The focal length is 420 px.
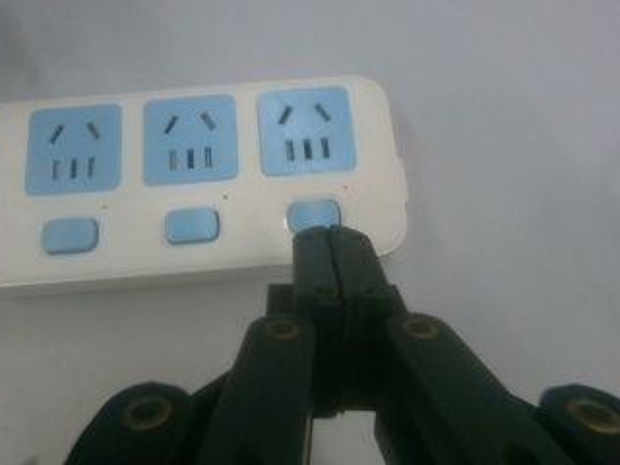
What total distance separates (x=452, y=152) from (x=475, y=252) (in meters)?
0.045

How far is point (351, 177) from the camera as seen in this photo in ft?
0.491

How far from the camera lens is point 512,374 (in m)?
0.165

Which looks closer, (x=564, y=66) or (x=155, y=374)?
(x=155, y=374)

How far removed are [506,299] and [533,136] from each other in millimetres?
74

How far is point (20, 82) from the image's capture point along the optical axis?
0.184 meters

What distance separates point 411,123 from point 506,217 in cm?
5.7

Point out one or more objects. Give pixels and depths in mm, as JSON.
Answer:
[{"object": "end switch", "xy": [312, 216], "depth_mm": 146}]

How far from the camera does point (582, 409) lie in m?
0.057

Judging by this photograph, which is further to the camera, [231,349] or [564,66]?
[564,66]

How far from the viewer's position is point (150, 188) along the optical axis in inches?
5.70

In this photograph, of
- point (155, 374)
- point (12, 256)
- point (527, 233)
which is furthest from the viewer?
point (527, 233)

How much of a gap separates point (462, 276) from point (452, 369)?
118 mm

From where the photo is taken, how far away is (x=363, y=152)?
0.152m

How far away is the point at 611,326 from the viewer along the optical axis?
172 mm

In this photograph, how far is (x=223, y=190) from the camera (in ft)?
0.479

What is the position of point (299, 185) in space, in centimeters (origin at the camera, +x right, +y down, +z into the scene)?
(-0.4, -1.7, 14.8)

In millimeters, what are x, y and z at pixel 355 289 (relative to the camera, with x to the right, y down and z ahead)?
(9, 11, 82)
